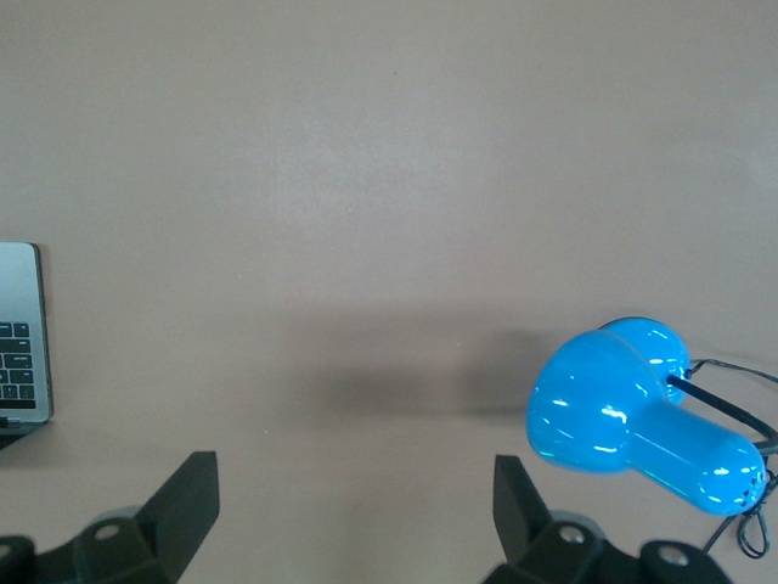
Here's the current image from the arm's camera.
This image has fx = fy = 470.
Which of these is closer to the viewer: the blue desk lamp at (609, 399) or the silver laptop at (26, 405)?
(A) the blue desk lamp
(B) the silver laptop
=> (A)
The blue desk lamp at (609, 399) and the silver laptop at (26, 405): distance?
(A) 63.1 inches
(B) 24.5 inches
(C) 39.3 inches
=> (B)
